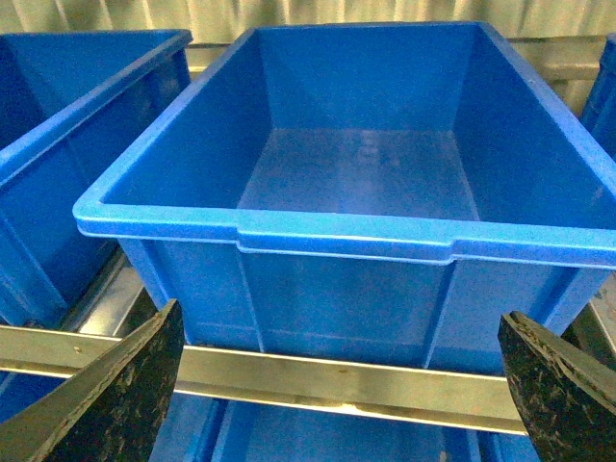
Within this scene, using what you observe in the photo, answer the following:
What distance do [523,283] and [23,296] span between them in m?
0.407

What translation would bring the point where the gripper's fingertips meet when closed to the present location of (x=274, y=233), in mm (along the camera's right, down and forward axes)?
(-27, -24, 115)

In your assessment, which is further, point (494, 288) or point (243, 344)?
point (243, 344)

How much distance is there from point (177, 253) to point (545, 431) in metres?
0.225

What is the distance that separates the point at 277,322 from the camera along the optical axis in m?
0.297

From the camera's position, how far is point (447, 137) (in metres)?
0.661

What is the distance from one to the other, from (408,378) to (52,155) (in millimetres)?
374

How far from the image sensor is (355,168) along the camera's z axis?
1.937 ft

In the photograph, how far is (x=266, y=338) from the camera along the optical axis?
314 millimetres

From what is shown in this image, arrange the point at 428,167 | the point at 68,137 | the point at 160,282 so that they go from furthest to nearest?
the point at 428,167
the point at 68,137
the point at 160,282

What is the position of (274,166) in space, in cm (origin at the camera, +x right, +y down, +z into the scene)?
(-5.3, -11.1, 60.6)

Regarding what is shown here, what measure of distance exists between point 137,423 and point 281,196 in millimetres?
476

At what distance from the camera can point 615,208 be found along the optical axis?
231 mm

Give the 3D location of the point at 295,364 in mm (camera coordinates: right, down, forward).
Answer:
(-11, 105, 314)

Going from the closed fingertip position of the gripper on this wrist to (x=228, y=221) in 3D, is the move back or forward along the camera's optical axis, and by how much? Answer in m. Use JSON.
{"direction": "forward", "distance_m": 0.120}

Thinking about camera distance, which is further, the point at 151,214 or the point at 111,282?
the point at 111,282

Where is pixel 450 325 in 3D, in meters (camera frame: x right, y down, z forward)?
(0.102, 0.064, 0.273)

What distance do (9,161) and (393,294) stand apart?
1.059ft

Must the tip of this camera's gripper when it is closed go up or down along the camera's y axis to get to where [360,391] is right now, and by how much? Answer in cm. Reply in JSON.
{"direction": "down", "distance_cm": 10.9}

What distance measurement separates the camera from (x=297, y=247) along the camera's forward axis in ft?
0.709

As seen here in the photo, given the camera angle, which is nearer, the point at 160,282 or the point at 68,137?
the point at 160,282

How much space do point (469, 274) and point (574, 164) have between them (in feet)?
0.422

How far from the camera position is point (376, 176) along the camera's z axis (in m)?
0.568

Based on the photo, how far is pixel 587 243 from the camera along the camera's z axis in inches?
7.94

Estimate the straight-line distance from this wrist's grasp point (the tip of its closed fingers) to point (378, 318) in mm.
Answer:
180

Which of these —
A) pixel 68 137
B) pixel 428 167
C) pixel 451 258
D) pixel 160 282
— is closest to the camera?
pixel 451 258

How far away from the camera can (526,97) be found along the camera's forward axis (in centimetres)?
36.6
